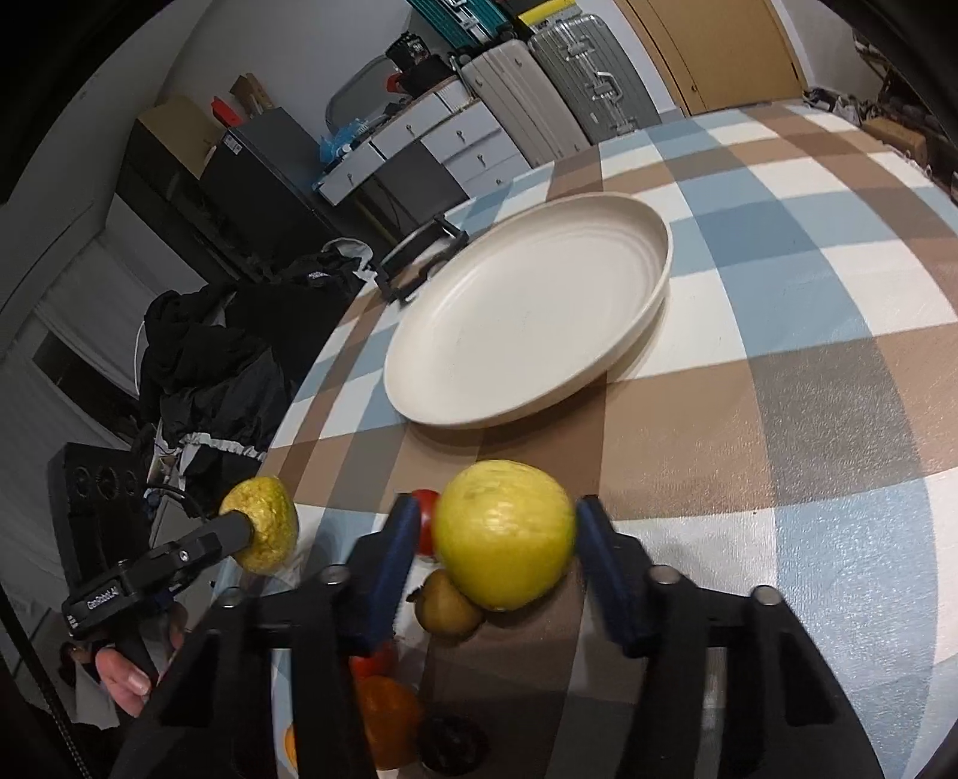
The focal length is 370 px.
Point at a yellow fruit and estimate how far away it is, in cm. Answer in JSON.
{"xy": [503, 520], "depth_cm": 10.3}
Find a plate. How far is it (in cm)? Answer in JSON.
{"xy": [540, 304], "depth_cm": 22.3}
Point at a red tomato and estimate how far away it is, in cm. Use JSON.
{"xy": [384, 661], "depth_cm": 13.4}
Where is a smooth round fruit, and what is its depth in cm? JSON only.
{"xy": [390, 707], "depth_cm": 9.4}
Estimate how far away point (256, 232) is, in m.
1.773
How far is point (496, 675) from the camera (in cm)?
11.3
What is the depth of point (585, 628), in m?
0.108
